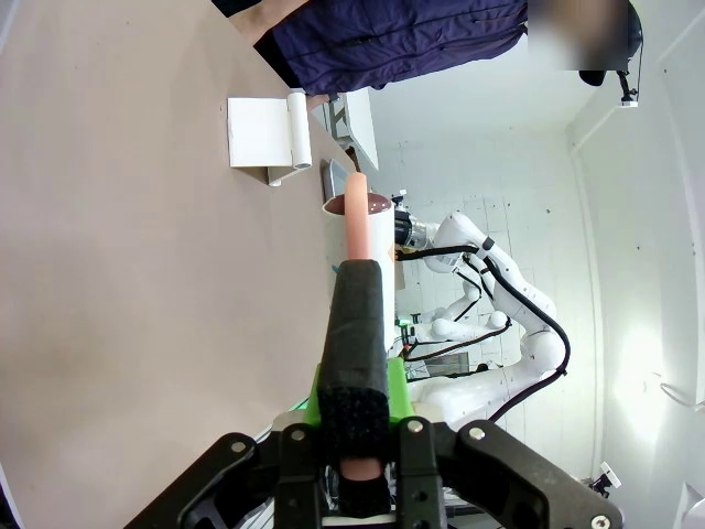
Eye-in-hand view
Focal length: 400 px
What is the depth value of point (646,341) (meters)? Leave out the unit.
2.373

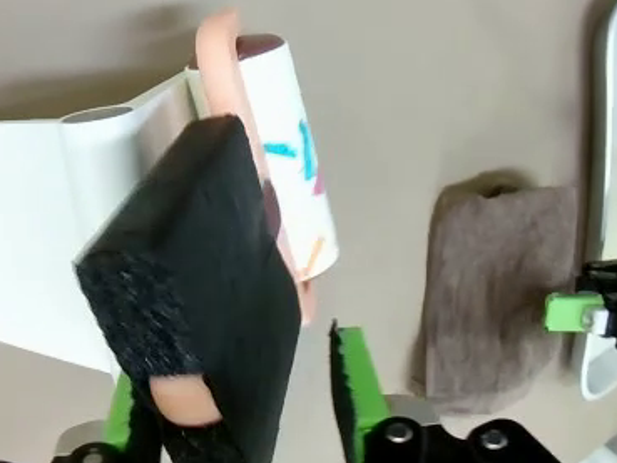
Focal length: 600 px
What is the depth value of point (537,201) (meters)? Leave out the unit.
0.403

